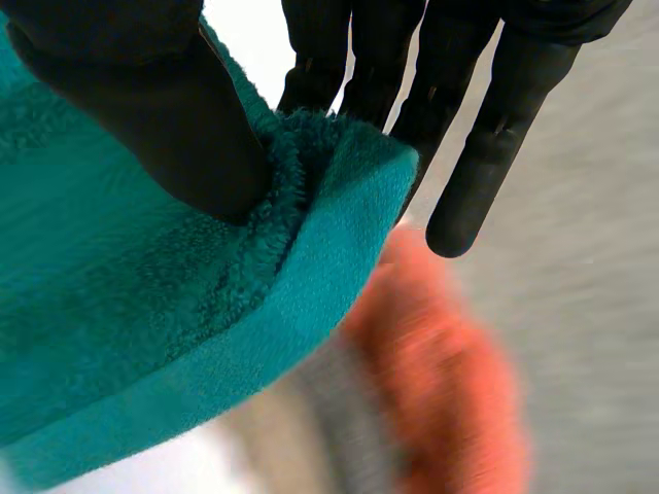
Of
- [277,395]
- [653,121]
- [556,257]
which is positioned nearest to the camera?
[277,395]

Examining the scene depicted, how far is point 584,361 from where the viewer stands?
603 mm

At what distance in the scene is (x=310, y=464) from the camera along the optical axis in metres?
0.266

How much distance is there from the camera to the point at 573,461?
660 millimetres

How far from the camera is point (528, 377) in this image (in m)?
0.653

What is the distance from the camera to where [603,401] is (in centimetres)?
60.7

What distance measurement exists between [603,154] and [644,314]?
226 mm

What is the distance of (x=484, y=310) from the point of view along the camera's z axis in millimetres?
654

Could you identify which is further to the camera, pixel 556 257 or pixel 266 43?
pixel 556 257

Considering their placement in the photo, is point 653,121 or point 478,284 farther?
point 478,284

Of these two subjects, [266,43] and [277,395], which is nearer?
[277,395]

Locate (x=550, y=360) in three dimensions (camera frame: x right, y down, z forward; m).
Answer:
(0.350, 0.183, 0.627)

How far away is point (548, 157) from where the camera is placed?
0.543m

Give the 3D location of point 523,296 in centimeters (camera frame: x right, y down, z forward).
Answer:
(30.2, 8.1, 61.7)

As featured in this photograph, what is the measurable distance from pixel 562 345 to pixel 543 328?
37mm

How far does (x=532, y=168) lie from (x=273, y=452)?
0.495 meters

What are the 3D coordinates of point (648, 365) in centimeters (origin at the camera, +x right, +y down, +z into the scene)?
(45.1, 17.1, 56.2)

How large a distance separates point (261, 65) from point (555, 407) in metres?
0.670

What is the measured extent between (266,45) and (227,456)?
17.17 inches

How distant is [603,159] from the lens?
1.685 ft

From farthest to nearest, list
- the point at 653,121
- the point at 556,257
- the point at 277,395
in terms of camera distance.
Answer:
1. the point at 556,257
2. the point at 653,121
3. the point at 277,395

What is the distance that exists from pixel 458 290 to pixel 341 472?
459mm

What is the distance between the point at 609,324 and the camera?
571mm
